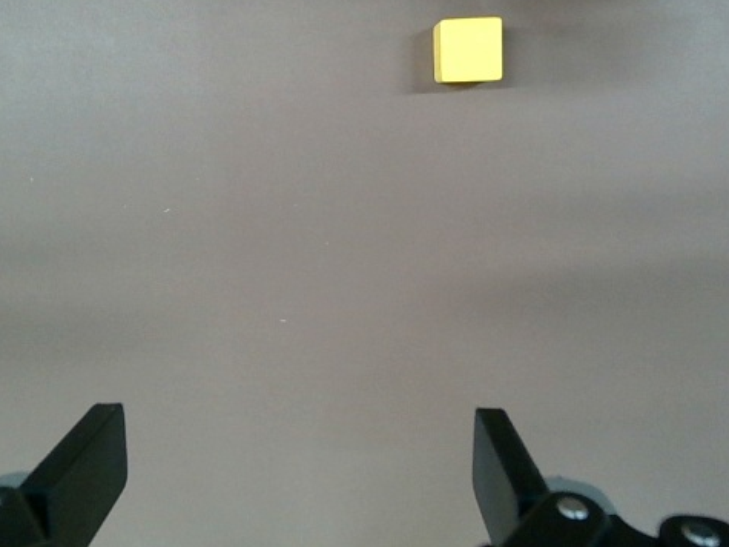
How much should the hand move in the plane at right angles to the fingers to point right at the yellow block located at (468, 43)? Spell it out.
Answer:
right: eleven centimetres; up: fifteen centimetres
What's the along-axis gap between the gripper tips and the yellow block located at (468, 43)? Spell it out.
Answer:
thirty-three centimetres
